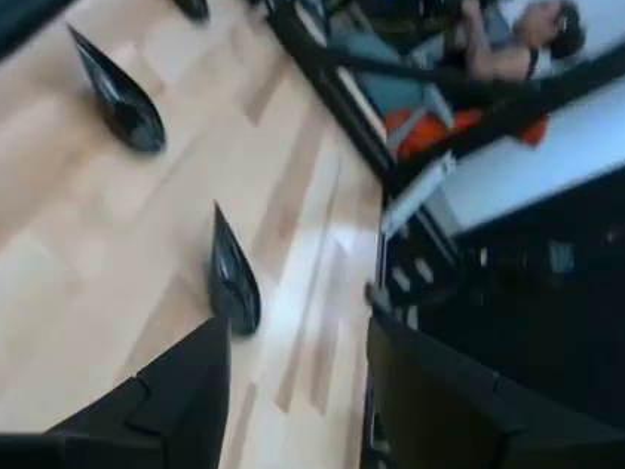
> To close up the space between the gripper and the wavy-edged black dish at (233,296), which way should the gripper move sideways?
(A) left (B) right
(A) left
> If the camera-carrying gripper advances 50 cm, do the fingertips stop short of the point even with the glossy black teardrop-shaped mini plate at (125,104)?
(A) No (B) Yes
(A) No
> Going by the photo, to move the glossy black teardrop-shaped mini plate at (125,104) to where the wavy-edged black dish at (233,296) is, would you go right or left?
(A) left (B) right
(B) right
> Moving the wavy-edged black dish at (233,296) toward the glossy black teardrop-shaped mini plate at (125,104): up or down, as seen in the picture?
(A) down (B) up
(B) up
